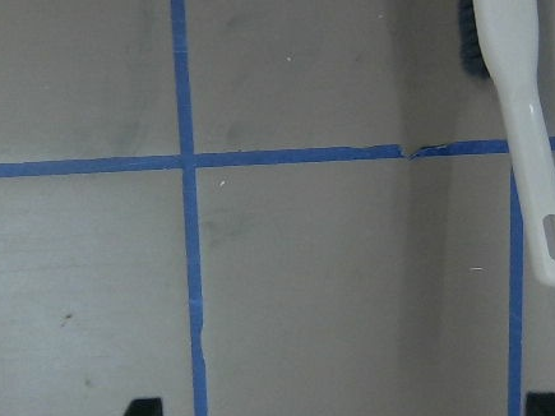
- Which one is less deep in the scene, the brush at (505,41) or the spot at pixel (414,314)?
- Looks like the brush at (505,41).
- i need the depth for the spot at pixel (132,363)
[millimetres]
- The camera is 446 millimetres from the spot at pixel (132,363).
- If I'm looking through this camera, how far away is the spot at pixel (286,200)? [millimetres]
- Around 428 millimetres.
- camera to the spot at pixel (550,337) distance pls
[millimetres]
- That's 441 millimetres.
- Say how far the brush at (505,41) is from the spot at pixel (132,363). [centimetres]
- It's about 34.3 centimetres.
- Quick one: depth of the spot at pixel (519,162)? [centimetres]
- Roughly 35.2 centimetres.
